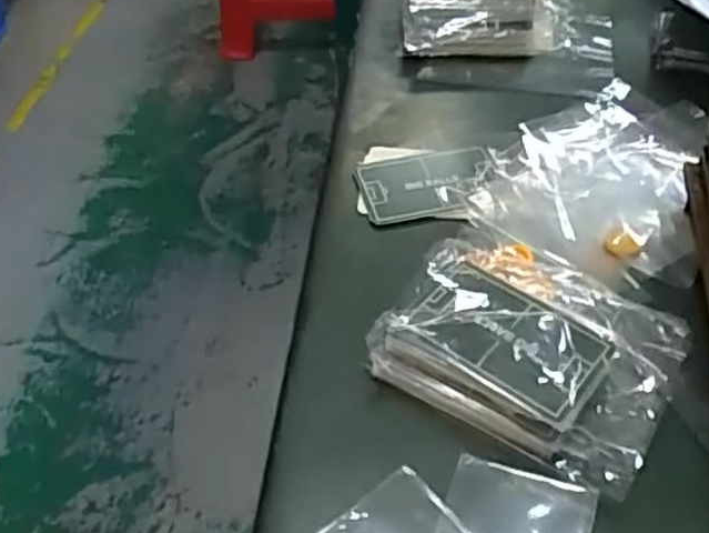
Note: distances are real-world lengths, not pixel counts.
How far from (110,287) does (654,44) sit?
3.612 feet

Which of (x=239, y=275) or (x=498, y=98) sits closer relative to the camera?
(x=498, y=98)

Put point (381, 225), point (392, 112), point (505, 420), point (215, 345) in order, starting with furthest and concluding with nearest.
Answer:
point (215, 345)
point (392, 112)
point (381, 225)
point (505, 420)

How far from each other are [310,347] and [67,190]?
4.684 feet

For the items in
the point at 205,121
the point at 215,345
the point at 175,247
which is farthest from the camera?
the point at 205,121

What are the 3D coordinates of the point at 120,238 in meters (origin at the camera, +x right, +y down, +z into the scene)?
(-0.451, -0.055, 1.536)

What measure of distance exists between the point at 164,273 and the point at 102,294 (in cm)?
12.1

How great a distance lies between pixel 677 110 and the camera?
48.7cm

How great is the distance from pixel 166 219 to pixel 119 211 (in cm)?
9.1

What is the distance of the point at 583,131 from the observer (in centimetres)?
47.5

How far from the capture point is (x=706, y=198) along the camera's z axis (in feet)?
1.329

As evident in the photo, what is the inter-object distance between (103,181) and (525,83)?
1.320 m

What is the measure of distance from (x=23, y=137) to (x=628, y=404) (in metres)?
1.786

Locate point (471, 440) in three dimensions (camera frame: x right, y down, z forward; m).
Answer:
(0.050, 0.075, 0.334)

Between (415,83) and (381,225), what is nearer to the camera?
(381,225)

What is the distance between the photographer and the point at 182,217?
1.584 meters

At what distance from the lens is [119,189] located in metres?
1.660

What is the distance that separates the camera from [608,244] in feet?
1.353

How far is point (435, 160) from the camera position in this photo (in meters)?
0.469

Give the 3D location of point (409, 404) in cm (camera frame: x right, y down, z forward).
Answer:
(2.5, 6.2, 34.9)

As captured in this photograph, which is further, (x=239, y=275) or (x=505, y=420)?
(x=239, y=275)

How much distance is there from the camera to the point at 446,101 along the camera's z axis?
515 mm

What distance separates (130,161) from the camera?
1.705 m
